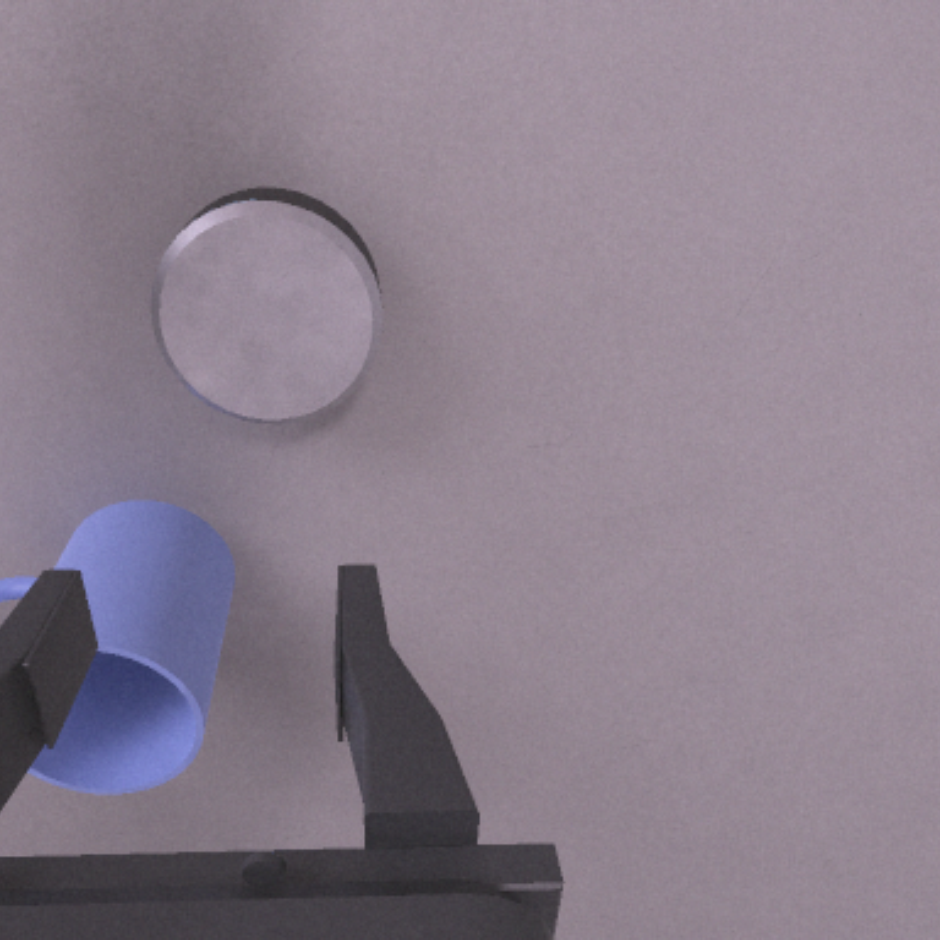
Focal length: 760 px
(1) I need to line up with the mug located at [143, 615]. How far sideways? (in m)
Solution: 0.056 meters to the left, roughly.
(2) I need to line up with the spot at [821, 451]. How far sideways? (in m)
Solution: 0.241 meters to the right, roughly.
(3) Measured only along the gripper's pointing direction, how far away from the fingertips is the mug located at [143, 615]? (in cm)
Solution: The mug located at [143, 615] is 11.4 centimeters ahead.
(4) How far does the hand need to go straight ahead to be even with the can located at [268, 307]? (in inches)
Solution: 6.0 inches more.
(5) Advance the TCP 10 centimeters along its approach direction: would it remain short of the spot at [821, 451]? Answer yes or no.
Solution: yes
